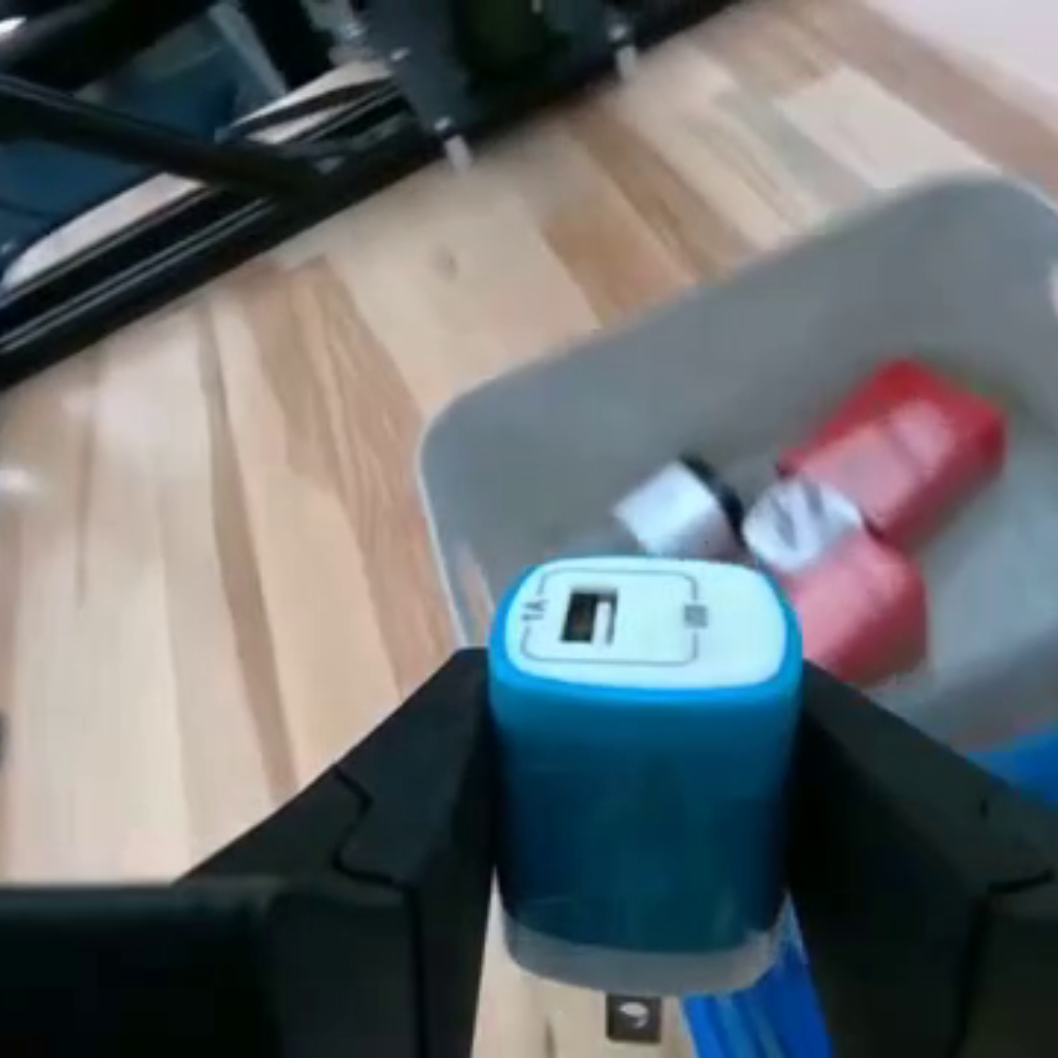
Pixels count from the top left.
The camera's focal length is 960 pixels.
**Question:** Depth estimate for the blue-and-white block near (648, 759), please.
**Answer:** 8.4 cm

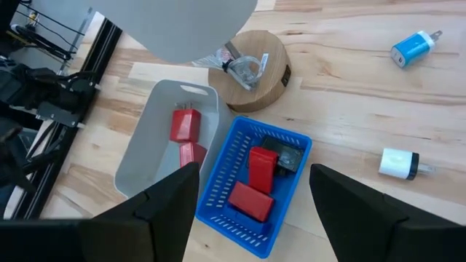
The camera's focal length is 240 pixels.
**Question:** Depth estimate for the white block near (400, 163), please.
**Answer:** 26.3 cm

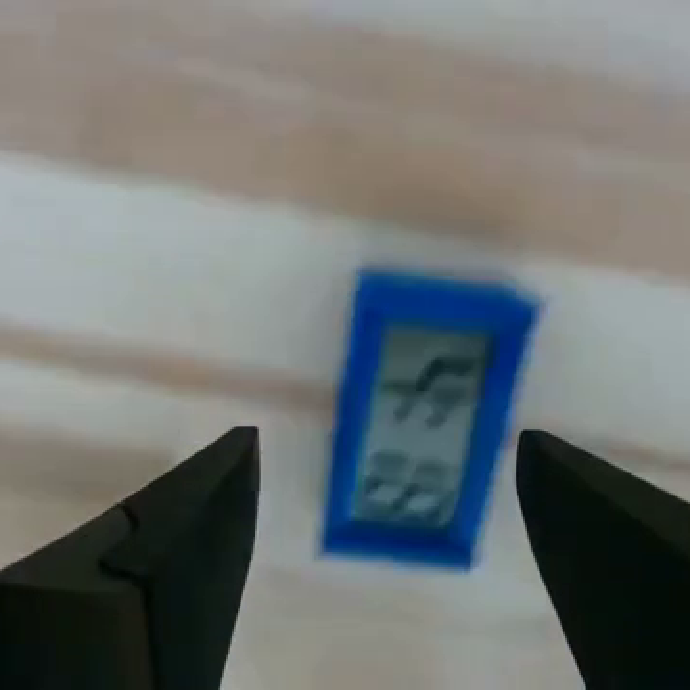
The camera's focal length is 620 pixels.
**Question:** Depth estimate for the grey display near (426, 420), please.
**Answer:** 12.7 cm

